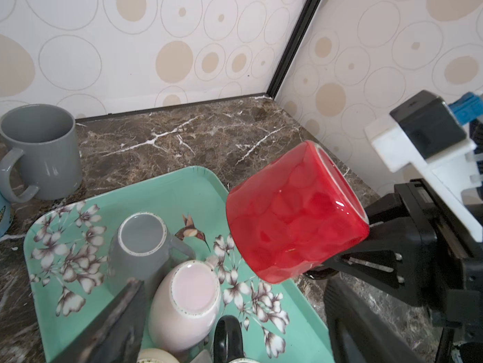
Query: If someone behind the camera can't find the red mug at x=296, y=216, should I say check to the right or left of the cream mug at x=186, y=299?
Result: right
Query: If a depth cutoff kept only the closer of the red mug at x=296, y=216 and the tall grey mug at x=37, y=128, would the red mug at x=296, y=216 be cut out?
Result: no
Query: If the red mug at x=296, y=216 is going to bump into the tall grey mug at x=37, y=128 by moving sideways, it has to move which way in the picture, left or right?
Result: left
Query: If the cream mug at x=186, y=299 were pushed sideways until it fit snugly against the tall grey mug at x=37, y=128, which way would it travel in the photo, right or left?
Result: left
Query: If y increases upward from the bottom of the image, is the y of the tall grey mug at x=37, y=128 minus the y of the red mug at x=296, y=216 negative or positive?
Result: positive
